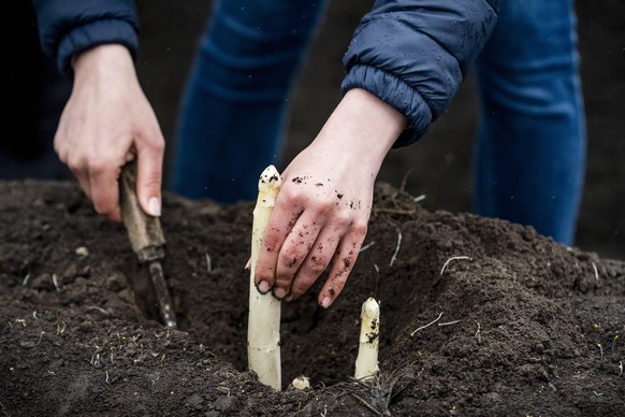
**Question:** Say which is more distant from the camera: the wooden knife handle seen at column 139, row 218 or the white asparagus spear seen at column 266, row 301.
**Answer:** The wooden knife handle.

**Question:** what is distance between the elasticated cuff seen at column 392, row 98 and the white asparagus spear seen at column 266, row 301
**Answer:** 20.3 centimeters.

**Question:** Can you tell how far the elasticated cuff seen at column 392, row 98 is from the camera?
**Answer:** 103.0 centimeters.

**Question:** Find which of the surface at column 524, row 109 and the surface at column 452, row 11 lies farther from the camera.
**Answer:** The surface at column 524, row 109.

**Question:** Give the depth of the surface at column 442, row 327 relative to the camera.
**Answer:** 105.2 centimeters.

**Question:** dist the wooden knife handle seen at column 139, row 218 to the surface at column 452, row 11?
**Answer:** 37.2 centimeters.

